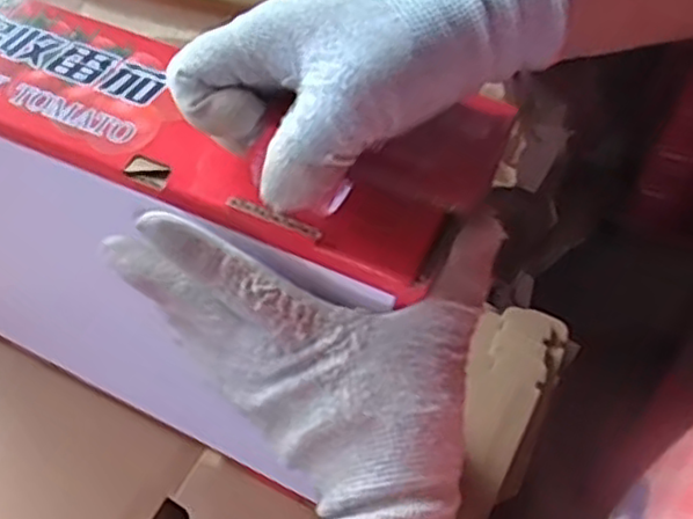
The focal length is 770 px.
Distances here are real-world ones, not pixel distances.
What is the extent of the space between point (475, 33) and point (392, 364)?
0.120 m

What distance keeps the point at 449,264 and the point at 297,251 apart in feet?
0.188

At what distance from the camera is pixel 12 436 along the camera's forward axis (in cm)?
54.1

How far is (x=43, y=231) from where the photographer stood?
1.605 ft

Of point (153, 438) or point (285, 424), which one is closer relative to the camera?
point (285, 424)

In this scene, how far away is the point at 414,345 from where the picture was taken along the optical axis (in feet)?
0.962

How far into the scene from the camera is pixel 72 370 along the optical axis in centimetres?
54.7

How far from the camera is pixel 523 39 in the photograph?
271 millimetres

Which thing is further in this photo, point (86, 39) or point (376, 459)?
point (86, 39)

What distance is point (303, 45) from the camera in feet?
0.840

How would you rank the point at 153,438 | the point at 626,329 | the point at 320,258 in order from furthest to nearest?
the point at 626,329
the point at 153,438
the point at 320,258

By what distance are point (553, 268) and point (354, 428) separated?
148.4 centimetres

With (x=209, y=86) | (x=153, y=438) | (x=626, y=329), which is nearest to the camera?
(x=209, y=86)

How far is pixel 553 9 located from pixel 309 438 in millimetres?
175

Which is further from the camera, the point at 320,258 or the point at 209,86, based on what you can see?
the point at 320,258

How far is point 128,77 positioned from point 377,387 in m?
0.176

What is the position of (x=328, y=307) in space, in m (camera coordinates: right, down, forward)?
(-0.008, 0.018, 0.300)

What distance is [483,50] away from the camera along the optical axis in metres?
0.267

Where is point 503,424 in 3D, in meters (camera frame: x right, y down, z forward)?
(0.110, 0.116, 0.597)

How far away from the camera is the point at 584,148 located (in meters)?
1.502

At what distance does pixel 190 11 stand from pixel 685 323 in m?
1.357

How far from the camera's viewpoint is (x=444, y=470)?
0.291 metres

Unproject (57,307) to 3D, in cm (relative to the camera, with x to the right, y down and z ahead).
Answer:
(-19.8, 3.3, 51.6)
